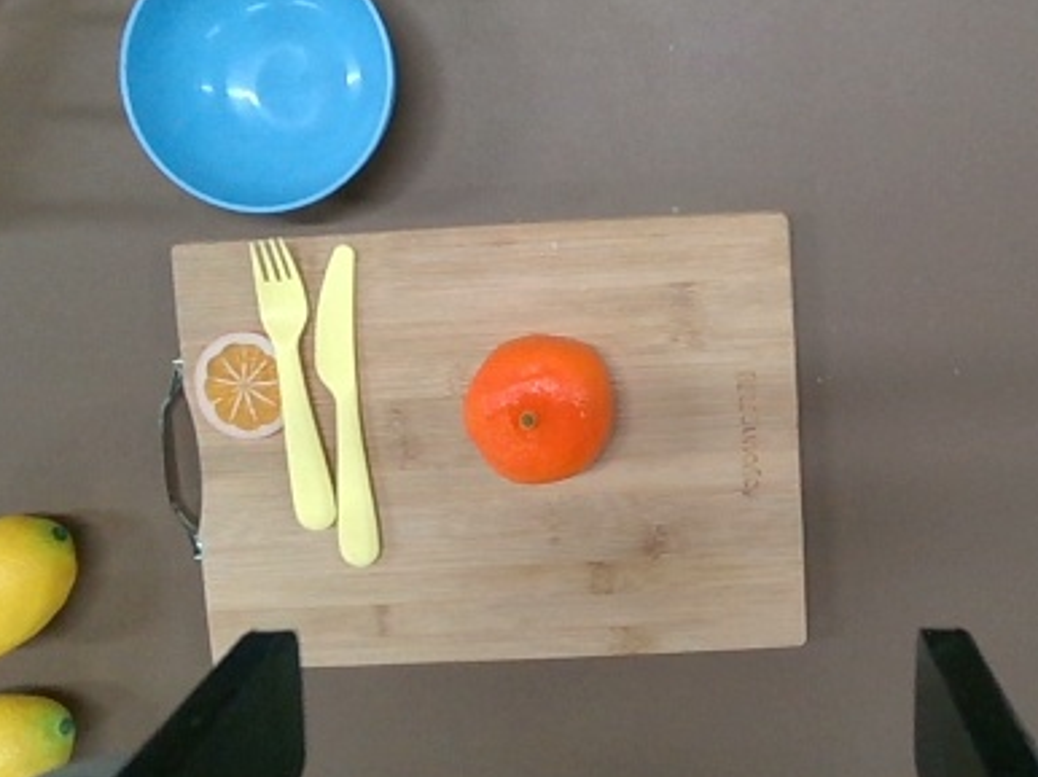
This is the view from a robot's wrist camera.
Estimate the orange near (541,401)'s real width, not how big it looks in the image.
About 2.9 in.
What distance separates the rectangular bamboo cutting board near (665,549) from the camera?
About 22.3 in.
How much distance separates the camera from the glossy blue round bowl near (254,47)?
About 21.4 in.
